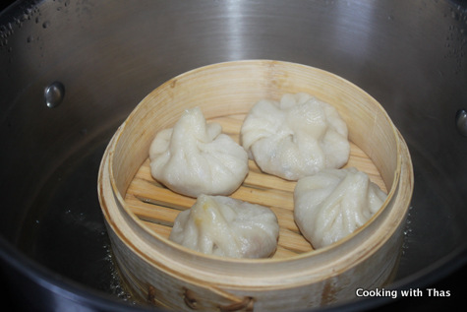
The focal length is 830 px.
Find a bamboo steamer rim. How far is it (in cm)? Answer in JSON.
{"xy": [253, 264], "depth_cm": 46.6}
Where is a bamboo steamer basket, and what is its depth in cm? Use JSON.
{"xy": [293, 255], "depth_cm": 53.7}
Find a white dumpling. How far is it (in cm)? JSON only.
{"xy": [295, 136], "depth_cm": 57.6}
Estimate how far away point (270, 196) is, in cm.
57.4
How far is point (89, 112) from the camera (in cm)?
65.9
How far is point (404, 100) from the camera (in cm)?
64.7
